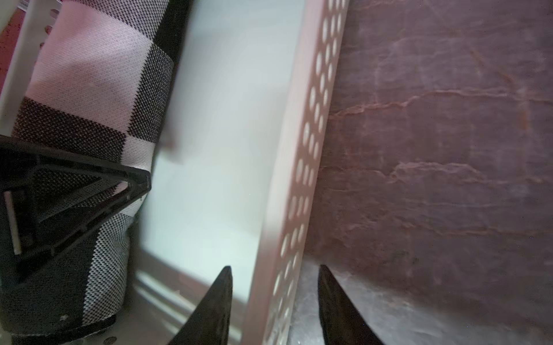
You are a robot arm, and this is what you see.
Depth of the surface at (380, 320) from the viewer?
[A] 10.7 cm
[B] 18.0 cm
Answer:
A
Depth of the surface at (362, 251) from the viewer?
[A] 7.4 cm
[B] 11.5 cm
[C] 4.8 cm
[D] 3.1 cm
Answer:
B
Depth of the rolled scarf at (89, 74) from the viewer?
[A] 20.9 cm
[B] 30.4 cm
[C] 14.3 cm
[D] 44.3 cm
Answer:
C
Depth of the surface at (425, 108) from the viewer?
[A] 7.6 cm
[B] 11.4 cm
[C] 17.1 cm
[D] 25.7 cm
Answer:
B
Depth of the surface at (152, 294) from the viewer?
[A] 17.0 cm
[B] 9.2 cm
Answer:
A
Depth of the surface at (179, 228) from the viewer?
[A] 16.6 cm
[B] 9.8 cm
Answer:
A
